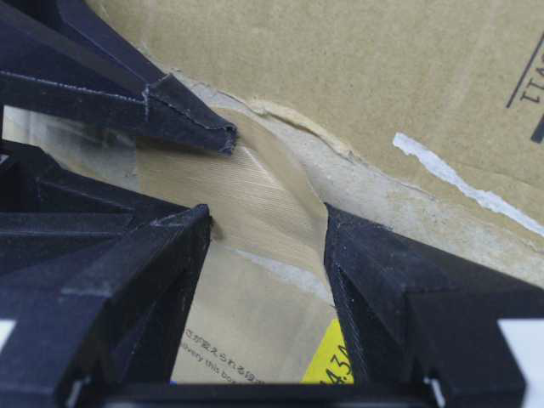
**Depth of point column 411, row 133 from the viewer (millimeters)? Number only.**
121

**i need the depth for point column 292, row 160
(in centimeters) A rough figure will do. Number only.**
14

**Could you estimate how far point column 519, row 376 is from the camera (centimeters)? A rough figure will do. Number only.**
6

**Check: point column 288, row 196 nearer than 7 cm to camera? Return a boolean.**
False

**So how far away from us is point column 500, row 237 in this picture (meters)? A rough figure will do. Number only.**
0.12

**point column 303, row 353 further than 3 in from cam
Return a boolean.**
True

